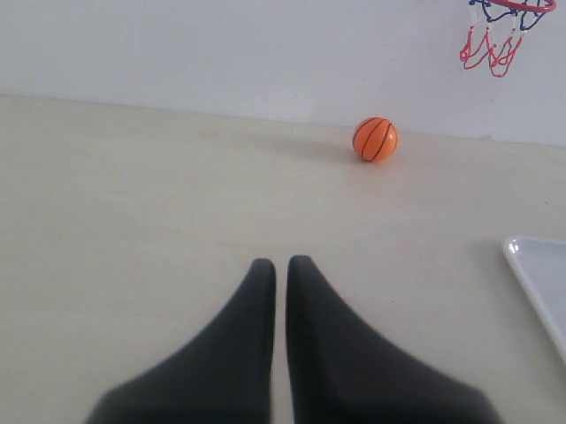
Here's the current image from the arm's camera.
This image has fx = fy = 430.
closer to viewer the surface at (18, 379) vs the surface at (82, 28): the surface at (18, 379)
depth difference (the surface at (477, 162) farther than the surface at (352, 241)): 7.7 in
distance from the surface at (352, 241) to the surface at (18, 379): 12.0 in
